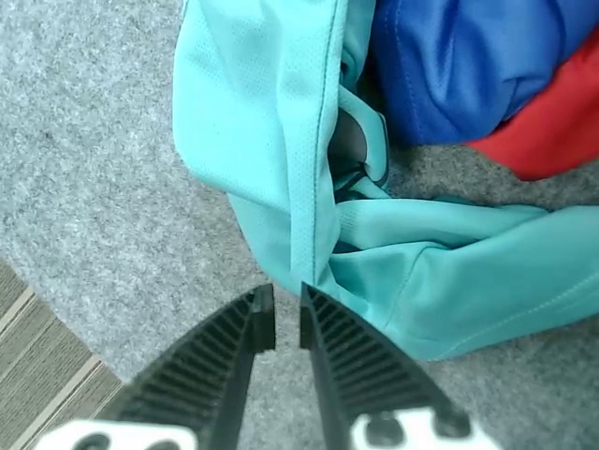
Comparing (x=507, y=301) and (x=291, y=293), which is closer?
(x=507, y=301)

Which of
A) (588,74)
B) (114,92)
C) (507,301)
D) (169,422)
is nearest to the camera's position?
(169,422)

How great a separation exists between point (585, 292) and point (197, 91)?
0.177 m

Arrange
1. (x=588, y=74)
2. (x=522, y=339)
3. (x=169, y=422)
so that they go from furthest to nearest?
(x=522, y=339), (x=588, y=74), (x=169, y=422)

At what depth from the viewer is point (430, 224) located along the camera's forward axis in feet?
0.576

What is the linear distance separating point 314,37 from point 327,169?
0.043 metres

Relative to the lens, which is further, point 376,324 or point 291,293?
point 291,293

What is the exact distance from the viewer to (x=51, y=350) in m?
1.055

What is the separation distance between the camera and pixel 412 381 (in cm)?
8.5

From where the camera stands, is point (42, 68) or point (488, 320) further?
point (42, 68)

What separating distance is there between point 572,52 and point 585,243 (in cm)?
7.3

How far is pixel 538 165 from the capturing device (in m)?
0.178

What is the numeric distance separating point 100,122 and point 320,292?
182 millimetres

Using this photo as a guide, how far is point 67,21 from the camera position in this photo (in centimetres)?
24.0

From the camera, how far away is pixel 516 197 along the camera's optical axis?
0.202 meters

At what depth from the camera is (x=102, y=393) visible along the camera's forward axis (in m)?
1.060

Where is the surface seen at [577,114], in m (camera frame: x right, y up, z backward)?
(0.105, 0.042, -0.158)

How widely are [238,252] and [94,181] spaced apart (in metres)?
0.093

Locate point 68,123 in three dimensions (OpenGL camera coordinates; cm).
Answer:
(-13.1, 5.9, -24.2)

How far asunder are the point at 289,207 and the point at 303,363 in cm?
10.7

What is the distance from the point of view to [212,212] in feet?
0.754

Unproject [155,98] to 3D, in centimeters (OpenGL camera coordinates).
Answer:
(-7.8, 7.0, -23.3)

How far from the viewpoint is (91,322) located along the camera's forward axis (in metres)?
0.244
